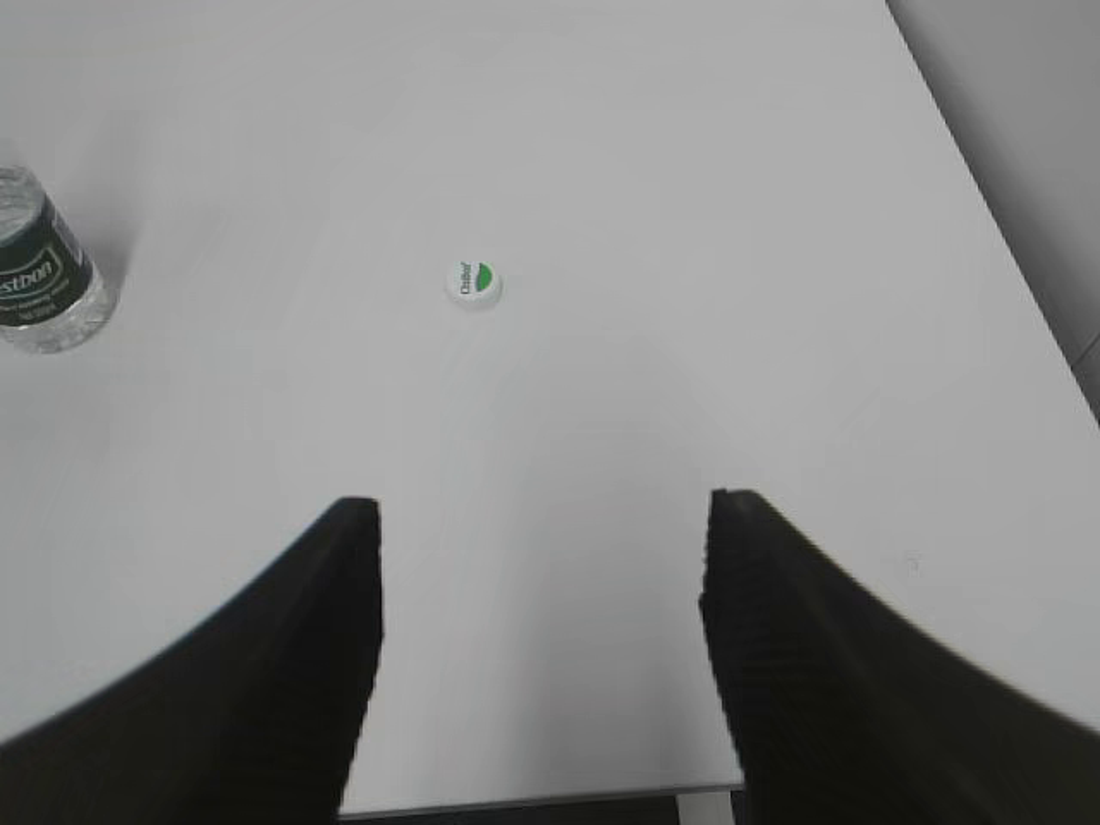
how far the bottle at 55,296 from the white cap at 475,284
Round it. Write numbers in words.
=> Twenty-one centimetres.
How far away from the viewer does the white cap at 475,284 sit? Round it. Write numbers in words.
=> Forty-seven centimetres.
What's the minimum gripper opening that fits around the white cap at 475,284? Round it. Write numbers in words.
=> Three centimetres.
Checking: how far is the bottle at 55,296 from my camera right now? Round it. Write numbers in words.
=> Forty-three centimetres.
